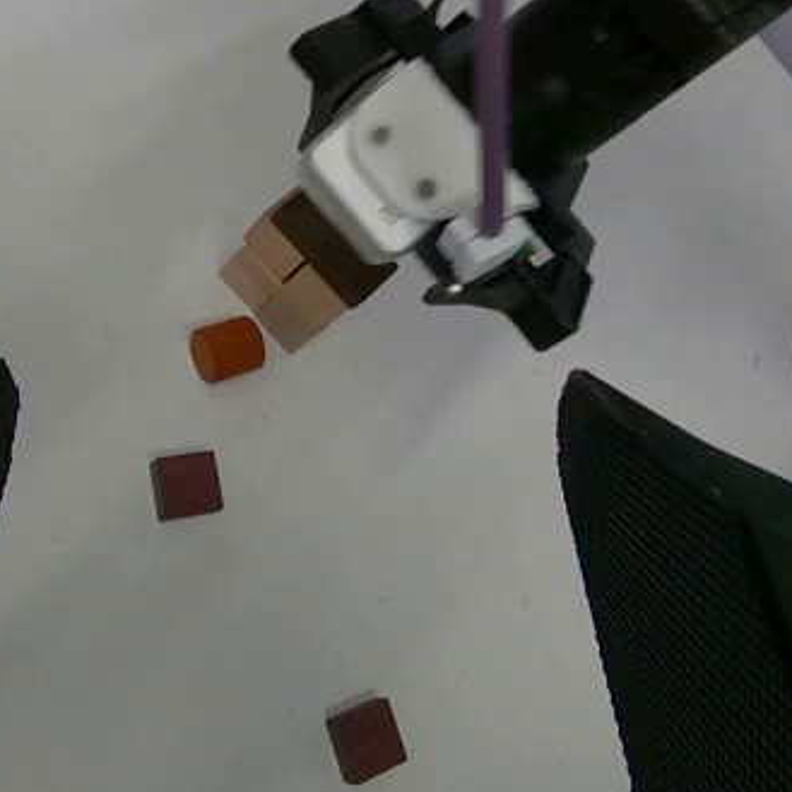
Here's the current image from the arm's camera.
### To avoid a collision with the dark reddish-brown cube at pixel (364, 735), should the gripper sidestep left or right?
left

### Which lateral direction increases the gripper's distance from the round-edged orange-brown block at pixel (227, 350)?
right

### Does pushing the gripper 0.087 metres ahead make its fingertips overshoot the round-edged orange-brown block at pixel (227, 350)? True or false?
false

### To be placed on the dark reddish-brown cube at pixel (364, 735), does the round-edged orange-brown block at pixel (227, 350) have to go down or up in the frame?
down

### Would the fingertips overshoot the level of the dark reddish-brown cube at pixel (364, 735) were the gripper moved 0.08 metres forward along its axis? True or false?
true

